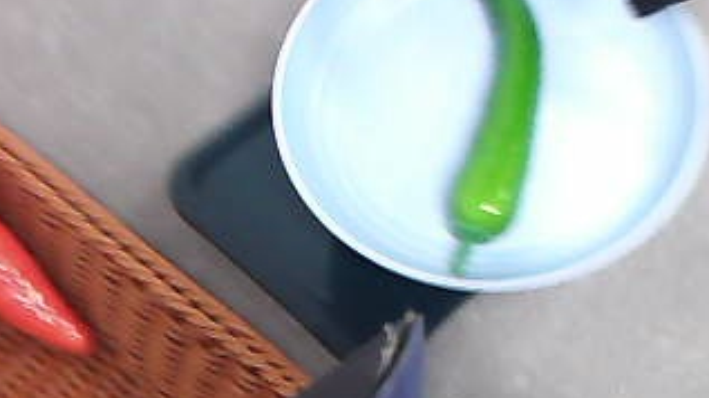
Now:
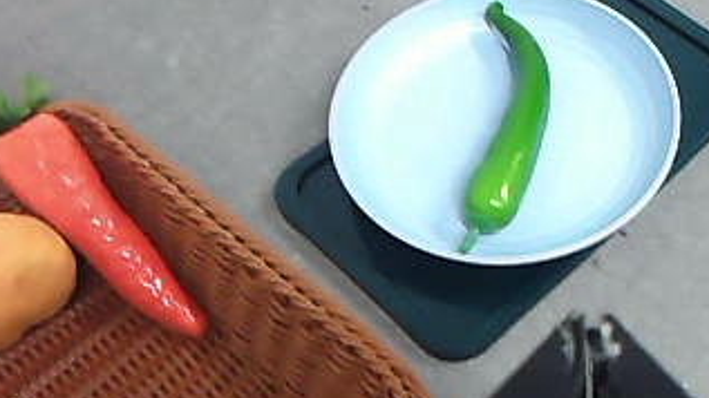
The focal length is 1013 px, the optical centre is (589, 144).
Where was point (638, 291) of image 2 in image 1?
[571, 288]
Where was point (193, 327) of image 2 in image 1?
[78, 345]
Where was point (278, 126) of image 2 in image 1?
[171, 112]
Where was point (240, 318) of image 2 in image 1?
[130, 334]
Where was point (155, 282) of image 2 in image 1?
[32, 296]
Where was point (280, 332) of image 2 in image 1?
[175, 350]
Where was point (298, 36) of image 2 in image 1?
[192, 9]
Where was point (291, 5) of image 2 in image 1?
out of view
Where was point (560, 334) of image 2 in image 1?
on the gripper
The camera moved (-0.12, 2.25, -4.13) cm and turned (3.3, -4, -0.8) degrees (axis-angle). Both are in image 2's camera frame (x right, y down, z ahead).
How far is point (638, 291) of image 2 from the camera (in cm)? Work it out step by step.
In image 1: (571, 288)
Lens distortion: small
Without the rotation = (571, 288) rotated by (-3.3, 4, 0.8) degrees = (640, 349)
Shift in y = 349 − 291 = 58 px
Pixels from centre = 349 − 144 = 205 px
Depth = (focal length × move down − pixels from centre × move ahead) ÷ shift = (1013 × 2.25 − 205 × (-4.13)) ÷ 58 = (2279.25 − (-846.65)) ÷ 58 = 3125.9 ÷ 58 = 53.9 cm
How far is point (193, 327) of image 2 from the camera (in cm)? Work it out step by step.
In image 1: (78, 345)
Lens distortion: small
Without the rotation = (78, 345) rotated by (-3.3, 4, 0.8) degrees = (155, 392)
Shift in y = 392 − 327 = 65 px
Pixels from centre = 392 − 144 = 248 px
Depth = (focal length × move down − pixels from centre × move ahead) ÷ shift = (1013 × 2.25 − 248 × (-4.13)) ÷ 65 = (2279.25 − (-1024.24)) ÷ 65 = 3303.49 ÷ 65 = 50.8 cm
